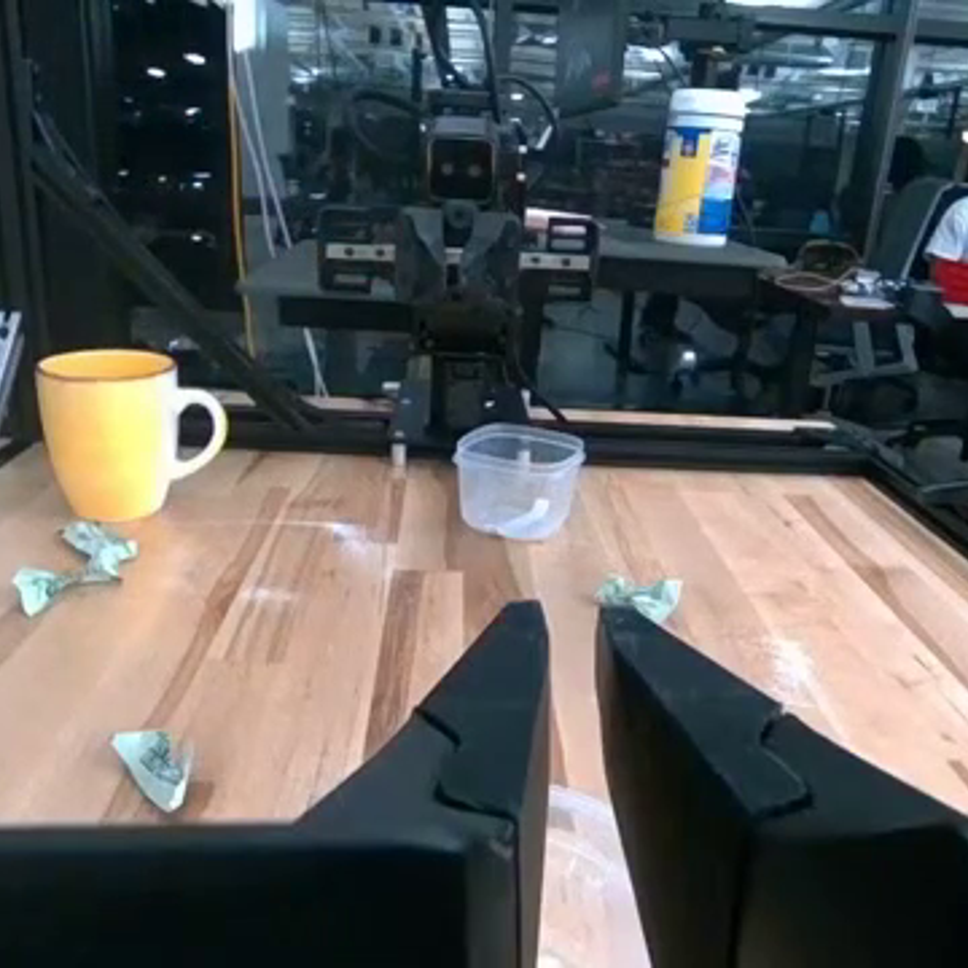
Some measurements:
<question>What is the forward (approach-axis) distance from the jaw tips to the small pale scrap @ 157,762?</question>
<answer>8.0 in.</answer>
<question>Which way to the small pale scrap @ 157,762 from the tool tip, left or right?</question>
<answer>Left.</answer>
